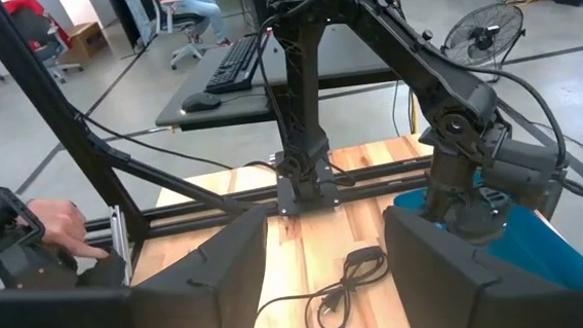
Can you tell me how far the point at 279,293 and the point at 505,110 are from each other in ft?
7.918

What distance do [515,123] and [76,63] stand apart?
5.263 m

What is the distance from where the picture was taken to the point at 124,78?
13.437ft

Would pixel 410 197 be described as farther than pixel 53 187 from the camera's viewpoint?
No

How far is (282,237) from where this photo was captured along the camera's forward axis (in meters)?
0.657

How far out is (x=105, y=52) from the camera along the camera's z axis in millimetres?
5082

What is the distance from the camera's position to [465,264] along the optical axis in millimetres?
67

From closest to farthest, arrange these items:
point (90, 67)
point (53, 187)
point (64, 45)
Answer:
1. point (53, 187)
2. point (64, 45)
3. point (90, 67)

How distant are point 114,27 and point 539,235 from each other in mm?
6356

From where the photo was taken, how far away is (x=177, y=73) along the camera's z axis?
3884mm

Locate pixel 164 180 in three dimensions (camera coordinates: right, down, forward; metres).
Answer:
(-0.238, 0.031, 0.628)

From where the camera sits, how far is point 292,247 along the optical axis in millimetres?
632

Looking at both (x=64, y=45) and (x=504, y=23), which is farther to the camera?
(x=64, y=45)

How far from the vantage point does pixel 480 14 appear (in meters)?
2.533

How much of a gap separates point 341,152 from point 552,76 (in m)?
2.692

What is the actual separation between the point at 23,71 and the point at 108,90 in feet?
12.512

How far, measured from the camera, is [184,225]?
710 mm

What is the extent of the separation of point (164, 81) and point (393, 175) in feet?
11.726

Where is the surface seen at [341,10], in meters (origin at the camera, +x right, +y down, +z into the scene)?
(0.061, -0.186, 0.403)

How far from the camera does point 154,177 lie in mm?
619

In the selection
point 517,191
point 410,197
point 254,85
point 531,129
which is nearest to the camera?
point 517,191

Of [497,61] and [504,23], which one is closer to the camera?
[504,23]

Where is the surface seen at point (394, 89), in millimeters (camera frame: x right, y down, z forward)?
(854, -609, 2730)
